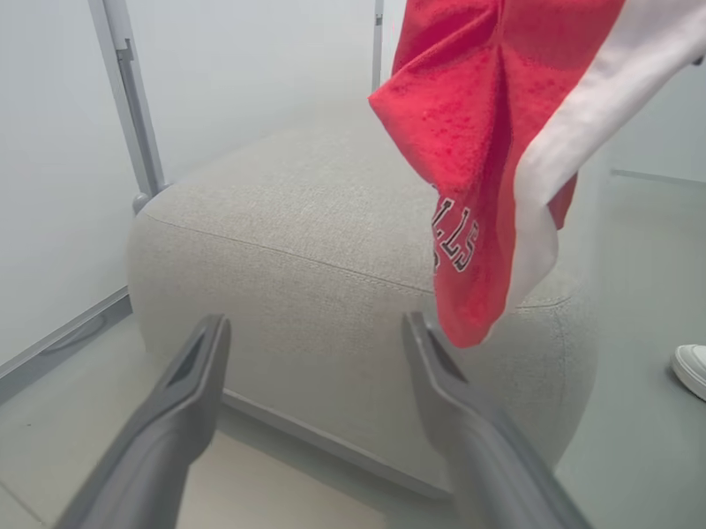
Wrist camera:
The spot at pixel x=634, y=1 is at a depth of 140 mm.
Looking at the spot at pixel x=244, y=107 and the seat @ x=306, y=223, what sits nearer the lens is the seat @ x=306, y=223.
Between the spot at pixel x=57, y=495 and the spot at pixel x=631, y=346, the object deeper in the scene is the spot at pixel x=631, y=346.
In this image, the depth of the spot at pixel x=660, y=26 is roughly 140 mm.
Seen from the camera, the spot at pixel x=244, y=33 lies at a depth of 986 mm.
